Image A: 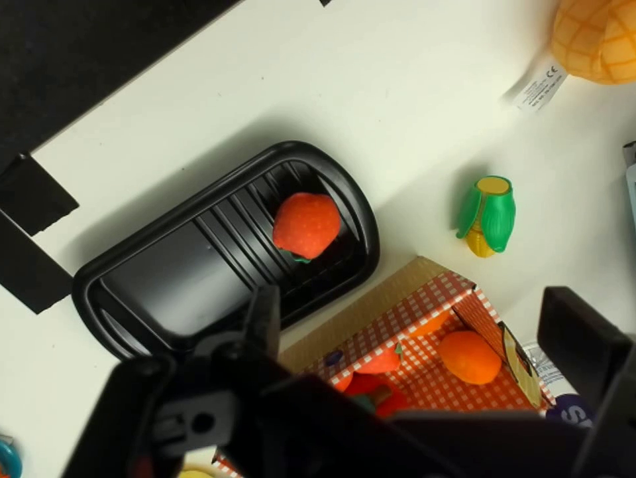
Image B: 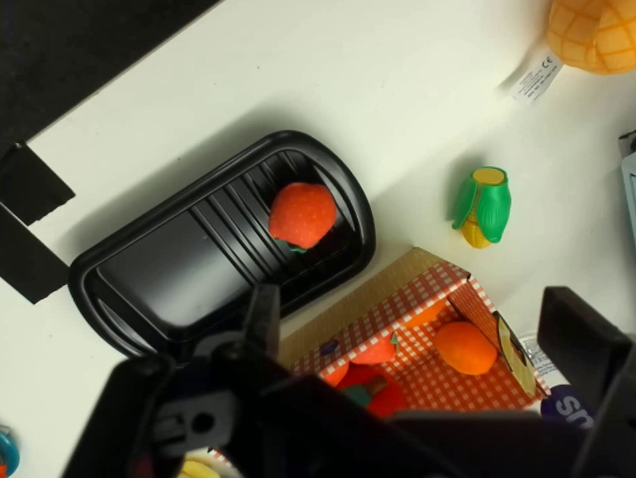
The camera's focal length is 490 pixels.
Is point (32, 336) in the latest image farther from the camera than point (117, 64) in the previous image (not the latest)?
no
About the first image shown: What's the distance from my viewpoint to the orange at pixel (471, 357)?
around 0.469 m
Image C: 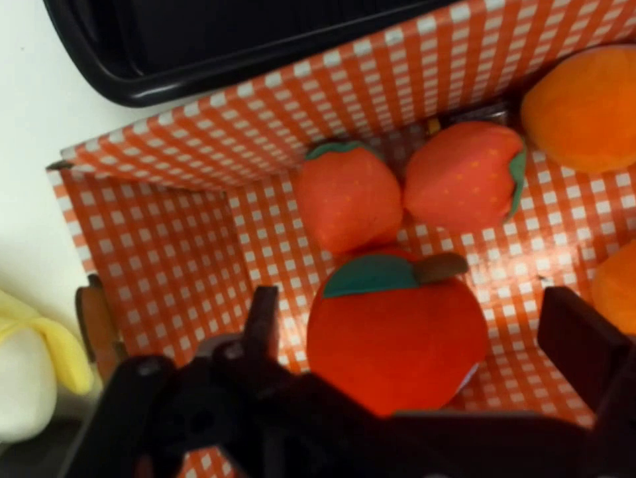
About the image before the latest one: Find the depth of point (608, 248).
around 0.517 m
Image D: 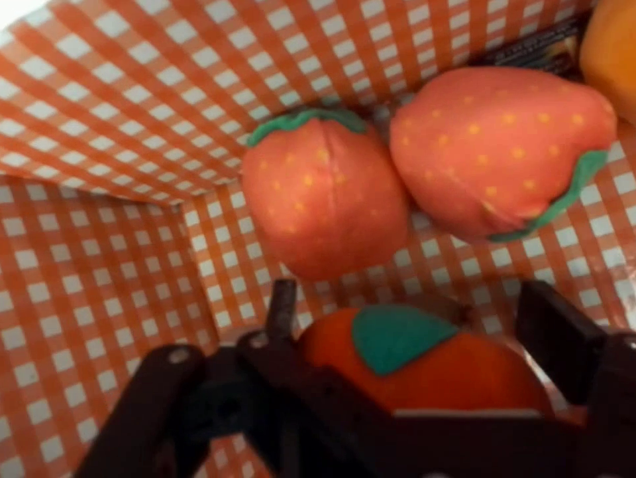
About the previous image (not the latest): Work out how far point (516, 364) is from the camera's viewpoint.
around 0.247 m
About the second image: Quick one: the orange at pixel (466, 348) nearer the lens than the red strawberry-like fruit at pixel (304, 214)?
no
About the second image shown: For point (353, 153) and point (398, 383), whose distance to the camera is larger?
point (398, 383)
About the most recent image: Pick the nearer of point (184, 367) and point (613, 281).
point (184, 367)
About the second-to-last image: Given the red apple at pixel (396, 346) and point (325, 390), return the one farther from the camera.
the red apple at pixel (396, 346)
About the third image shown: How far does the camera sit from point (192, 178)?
around 0.221 m
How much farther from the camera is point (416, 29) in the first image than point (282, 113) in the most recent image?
0.202 m
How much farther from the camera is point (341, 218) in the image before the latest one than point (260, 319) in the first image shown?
0.079 m
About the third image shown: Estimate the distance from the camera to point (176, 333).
around 0.206 m
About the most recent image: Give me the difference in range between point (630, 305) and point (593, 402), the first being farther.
around 0.075 m
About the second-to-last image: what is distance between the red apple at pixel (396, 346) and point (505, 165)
around 0.084 m
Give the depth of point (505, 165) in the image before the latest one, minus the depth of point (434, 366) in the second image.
-0.318 m
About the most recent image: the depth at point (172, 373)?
around 0.105 m
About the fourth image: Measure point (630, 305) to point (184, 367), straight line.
around 0.146 m
